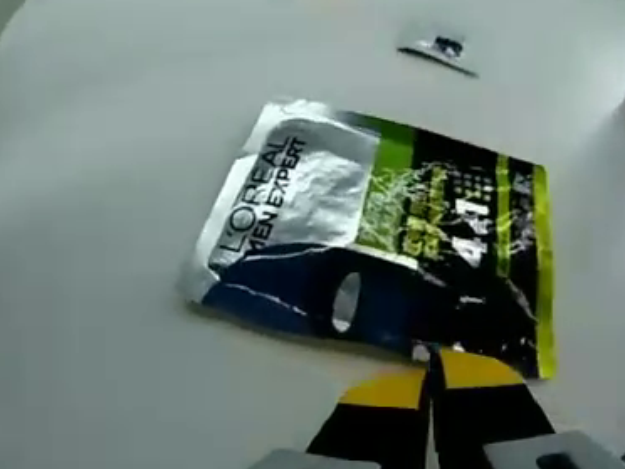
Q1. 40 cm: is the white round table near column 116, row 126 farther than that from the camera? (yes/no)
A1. No

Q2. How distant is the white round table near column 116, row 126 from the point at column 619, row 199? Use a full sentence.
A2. The distance of the point at column 619, row 199 from the white round table near column 116, row 126 is about 31.4 cm.

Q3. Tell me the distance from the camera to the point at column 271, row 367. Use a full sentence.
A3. The camera is separated from the point at column 271, row 367 by 12.9 cm.

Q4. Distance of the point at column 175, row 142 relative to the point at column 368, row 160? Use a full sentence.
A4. The direct distance between the point at column 368, row 160 and the point at column 175, row 142 works out to 10.3 cm.

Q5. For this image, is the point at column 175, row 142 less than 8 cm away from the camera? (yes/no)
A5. No

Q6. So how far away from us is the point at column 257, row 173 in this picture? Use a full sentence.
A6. The camera depth at the point at column 257, row 173 is 16.7 cm.

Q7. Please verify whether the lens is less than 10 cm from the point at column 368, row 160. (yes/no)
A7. No

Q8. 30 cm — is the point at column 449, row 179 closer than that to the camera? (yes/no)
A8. Yes

